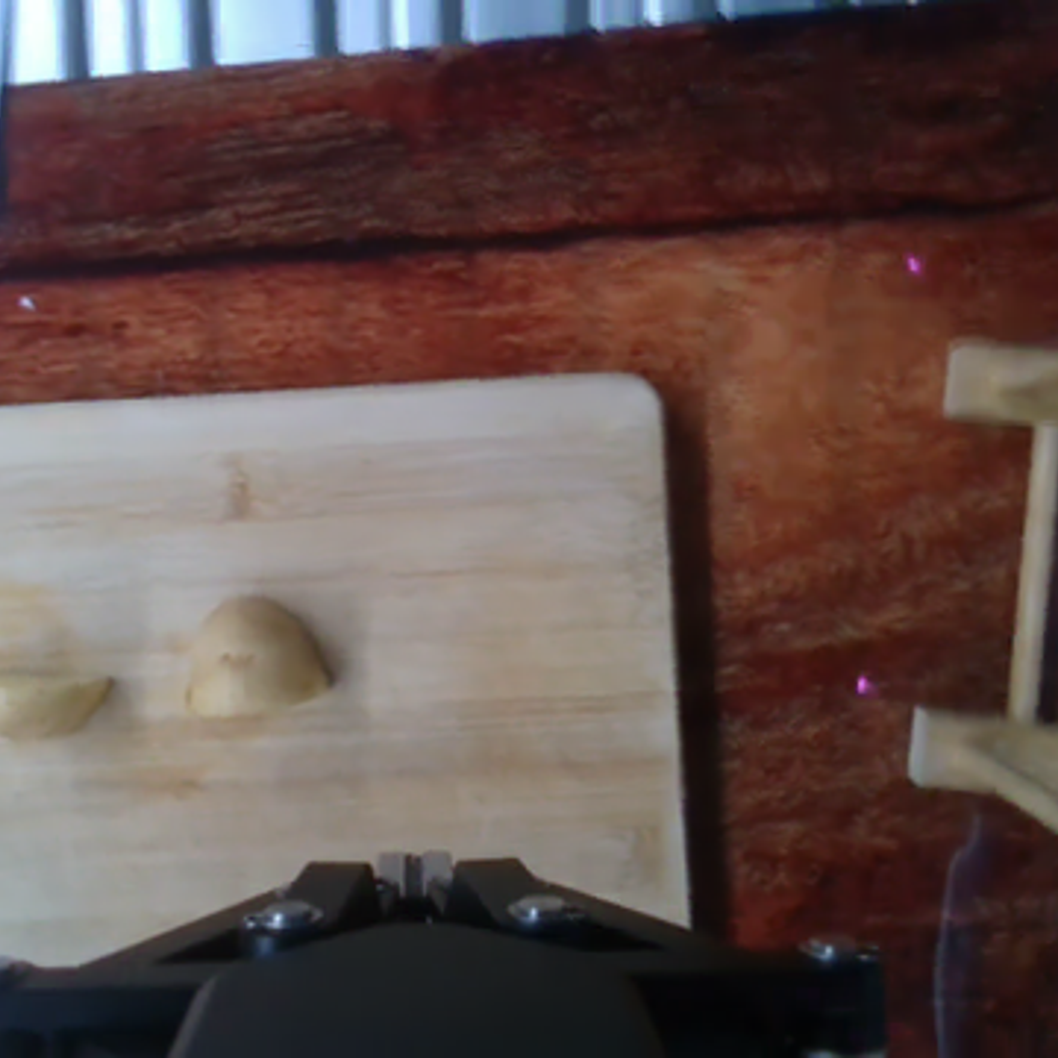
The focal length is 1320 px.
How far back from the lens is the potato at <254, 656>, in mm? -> Its depth is about 383 millimetres.
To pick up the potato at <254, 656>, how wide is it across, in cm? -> Approximately 3.9 centimetres.
